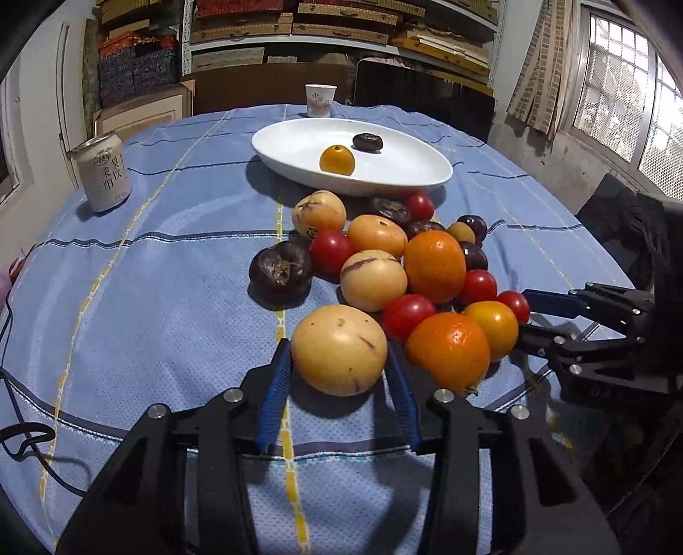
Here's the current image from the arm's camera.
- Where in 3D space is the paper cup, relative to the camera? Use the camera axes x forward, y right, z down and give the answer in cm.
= [49.4, -3.8, -41.4]
